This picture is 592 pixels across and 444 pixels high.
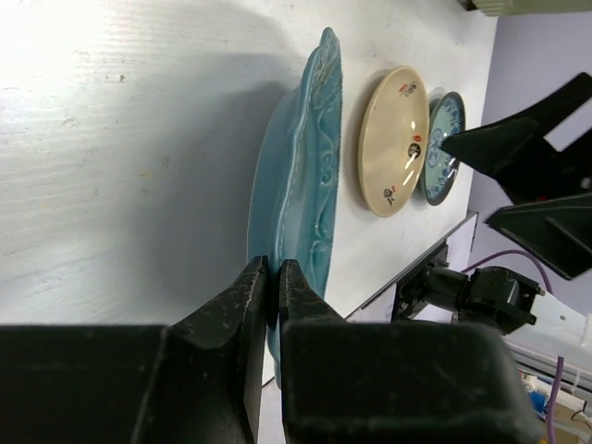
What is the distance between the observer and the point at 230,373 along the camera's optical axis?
5.9 centimetres

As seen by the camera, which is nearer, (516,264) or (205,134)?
(205,134)

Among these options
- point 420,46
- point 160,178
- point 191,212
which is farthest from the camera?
point 420,46

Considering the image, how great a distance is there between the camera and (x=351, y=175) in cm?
34.9

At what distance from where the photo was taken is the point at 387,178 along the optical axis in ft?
1.314

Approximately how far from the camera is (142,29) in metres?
0.170

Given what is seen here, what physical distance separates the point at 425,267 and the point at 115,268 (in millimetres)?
488

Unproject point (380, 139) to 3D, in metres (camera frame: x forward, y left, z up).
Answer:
(0.369, -0.093, 0.088)

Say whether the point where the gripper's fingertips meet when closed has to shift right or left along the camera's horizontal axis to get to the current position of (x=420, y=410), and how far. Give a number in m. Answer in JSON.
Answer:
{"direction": "right", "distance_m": 0.016}

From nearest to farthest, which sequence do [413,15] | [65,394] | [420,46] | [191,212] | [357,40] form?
[65,394]
[191,212]
[357,40]
[413,15]
[420,46]

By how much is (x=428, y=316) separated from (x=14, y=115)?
673mm

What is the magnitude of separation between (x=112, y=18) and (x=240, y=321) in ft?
0.500

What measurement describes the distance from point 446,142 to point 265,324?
0.242 m

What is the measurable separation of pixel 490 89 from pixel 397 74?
1.475ft

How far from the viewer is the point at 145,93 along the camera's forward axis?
17.8cm

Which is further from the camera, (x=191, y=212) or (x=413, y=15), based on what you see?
(x=413, y=15)

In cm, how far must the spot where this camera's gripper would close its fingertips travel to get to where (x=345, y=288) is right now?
25.6

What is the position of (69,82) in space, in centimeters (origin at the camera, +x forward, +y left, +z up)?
(15.2, 9.3, 6.1)

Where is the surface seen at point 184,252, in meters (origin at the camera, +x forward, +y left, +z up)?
(0.217, 0.062, -0.016)

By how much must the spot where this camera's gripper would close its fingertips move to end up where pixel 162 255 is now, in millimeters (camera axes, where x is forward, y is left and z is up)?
(56, 66, 0)

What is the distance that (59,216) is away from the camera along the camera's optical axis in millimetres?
161

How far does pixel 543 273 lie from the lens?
26.03 inches

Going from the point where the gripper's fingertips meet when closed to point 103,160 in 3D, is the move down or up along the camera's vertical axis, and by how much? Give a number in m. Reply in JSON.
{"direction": "up", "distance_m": 0.047}

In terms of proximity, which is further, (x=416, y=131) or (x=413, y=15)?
(x=416, y=131)

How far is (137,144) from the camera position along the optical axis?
0.593 ft

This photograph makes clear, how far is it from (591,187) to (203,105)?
28.4 centimetres

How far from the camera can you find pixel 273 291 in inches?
5.14
